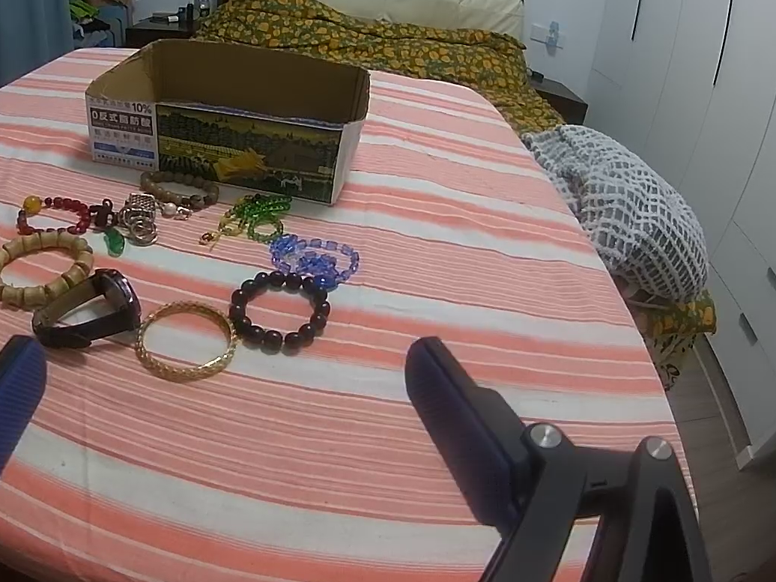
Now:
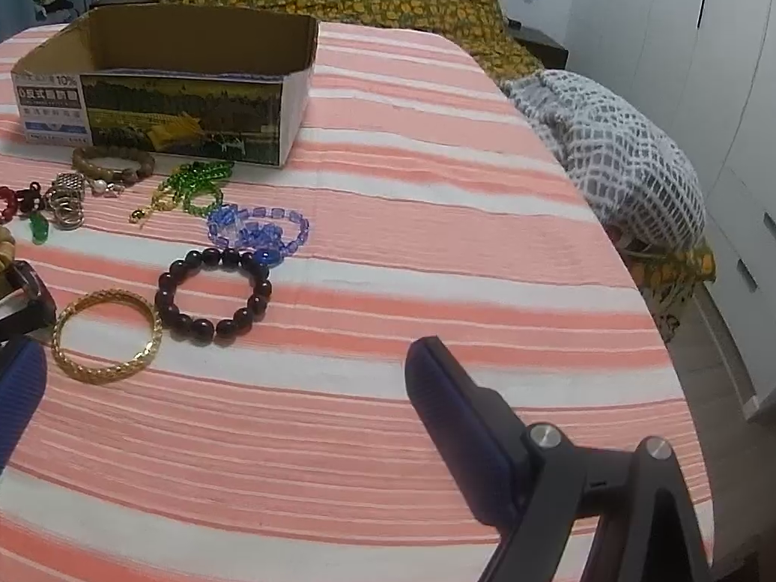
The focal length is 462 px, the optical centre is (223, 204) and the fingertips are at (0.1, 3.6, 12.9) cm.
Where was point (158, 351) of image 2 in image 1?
[233, 357]
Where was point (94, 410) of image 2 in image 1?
[179, 404]
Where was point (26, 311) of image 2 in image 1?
[114, 316]
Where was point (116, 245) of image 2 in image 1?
[188, 263]
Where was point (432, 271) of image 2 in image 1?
[463, 303]
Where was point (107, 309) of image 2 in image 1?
[185, 319]
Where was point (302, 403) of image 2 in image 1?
[357, 405]
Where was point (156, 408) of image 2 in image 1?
[233, 404]
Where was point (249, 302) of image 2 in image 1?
[312, 319]
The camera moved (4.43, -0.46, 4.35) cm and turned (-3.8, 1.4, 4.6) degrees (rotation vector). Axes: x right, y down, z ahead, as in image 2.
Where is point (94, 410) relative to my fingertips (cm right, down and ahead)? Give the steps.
In image 1: (179, 404)
Lens distortion: too large to triangulate
Depth by eye ≈ 22.0 cm
Right of the camera ≈ -6.8 cm
Down from the camera ≈ 10.9 cm
From the fingertips = (right, down, depth) - fingertips = (-6.8, 10.9, 22.0) - (0.1, 3.6, 12.9) = (-6.9, 7.3, 9.1) cm
Would the fingertips close on that exact spot? no
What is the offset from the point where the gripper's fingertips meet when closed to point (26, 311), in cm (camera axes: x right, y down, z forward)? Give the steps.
In image 1: (114, 316)
Lens distortion: too large to triangulate
Depth by eye ≈ 24.5 cm
Right of the camera ≈ -11.4 cm
Down from the camera ≈ 6.2 cm
From the fingertips = (right, down, depth) - fingertips = (-11.4, 6.2, 24.5) - (0.1, 3.6, 12.9) = (-11.5, 2.6, 11.6) cm
Would the fingertips close on that exact spot? no
